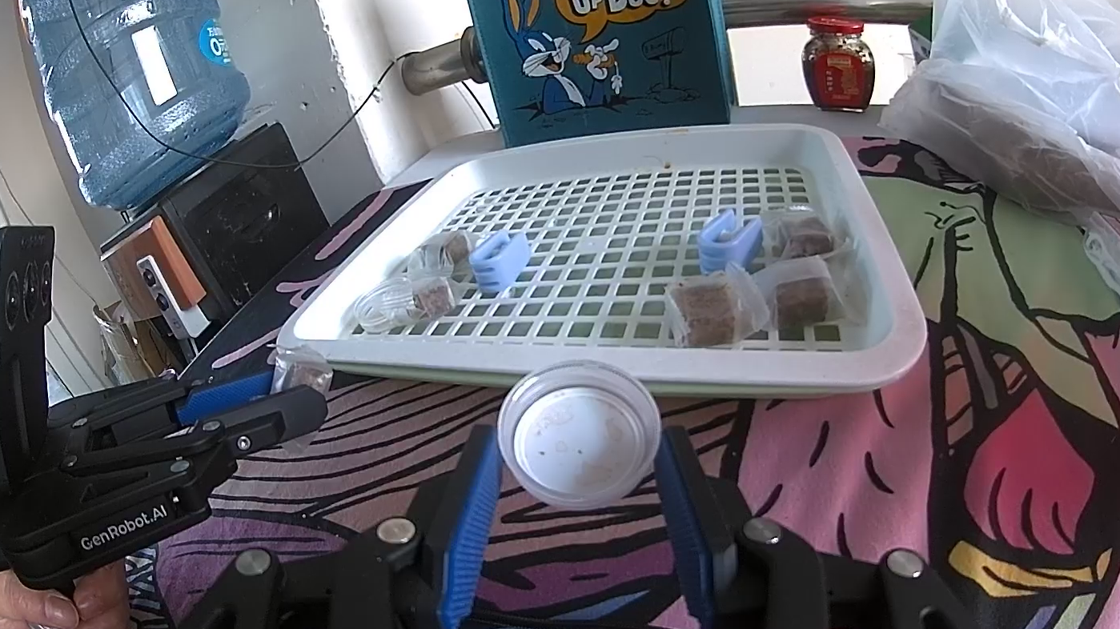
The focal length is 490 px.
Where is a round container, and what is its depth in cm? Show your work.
Location: (578, 428)
Edge pixels: (559, 507), (595, 362)
Span in the image = sqrt((595 - 559)^2 + (507 - 362)^2) = 149 px
Real span ≈ 4.0 cm
Depth = focal length * real span / span in the image = 490 * 4.0 / 149 = 13.2 cm
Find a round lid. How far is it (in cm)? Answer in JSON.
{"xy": [823, 24], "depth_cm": 39.6}
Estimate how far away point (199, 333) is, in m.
0.433
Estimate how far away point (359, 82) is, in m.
0.523
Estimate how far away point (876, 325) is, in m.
0.166
